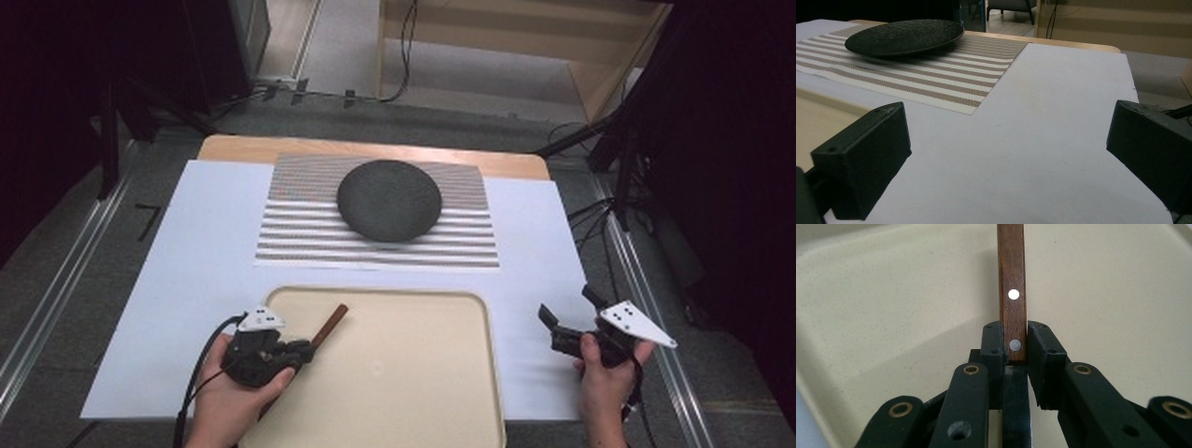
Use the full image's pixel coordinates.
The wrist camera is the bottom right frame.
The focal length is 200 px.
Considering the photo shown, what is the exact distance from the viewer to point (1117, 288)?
181 millimetres

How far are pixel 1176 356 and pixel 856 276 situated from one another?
0.822ft

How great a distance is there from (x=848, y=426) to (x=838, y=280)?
7.6 cm

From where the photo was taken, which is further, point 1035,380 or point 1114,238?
point 1114,238

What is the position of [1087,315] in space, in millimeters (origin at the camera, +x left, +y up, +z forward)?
(-73, 16, 160)

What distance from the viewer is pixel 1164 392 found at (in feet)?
0.526

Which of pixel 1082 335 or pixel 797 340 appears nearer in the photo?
pixel 797 340

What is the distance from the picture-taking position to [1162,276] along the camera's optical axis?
20.9 cm

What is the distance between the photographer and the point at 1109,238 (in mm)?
204

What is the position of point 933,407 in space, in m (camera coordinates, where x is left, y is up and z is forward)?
(0.020, -0.024, 0.067)

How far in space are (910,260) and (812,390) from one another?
0.278 ft

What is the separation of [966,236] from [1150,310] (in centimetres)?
17.5

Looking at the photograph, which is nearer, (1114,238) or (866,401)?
(866,401)

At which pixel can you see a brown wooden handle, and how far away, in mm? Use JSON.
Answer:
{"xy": [1012, 280], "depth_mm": 99}

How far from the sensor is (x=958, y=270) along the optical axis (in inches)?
5.27

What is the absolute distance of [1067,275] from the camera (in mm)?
167

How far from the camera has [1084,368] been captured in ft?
0.246

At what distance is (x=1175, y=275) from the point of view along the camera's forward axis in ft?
0.709
